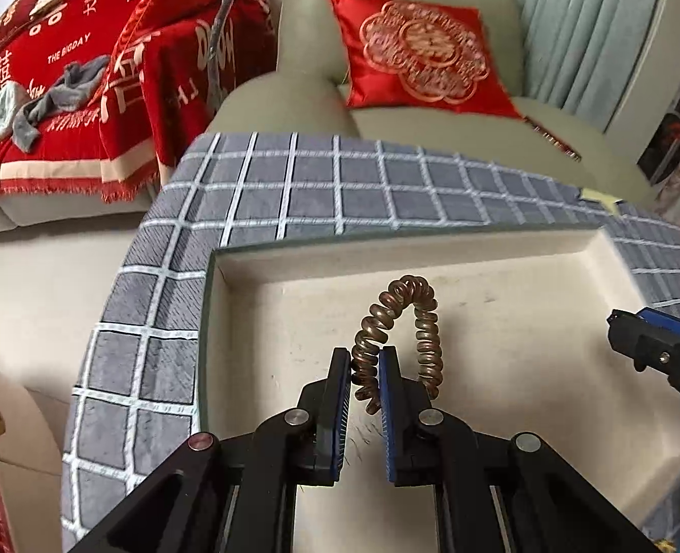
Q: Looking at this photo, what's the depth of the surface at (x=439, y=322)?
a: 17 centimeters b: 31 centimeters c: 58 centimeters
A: a
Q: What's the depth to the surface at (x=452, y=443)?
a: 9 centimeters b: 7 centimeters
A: b
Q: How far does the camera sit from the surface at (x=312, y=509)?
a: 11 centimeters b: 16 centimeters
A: a
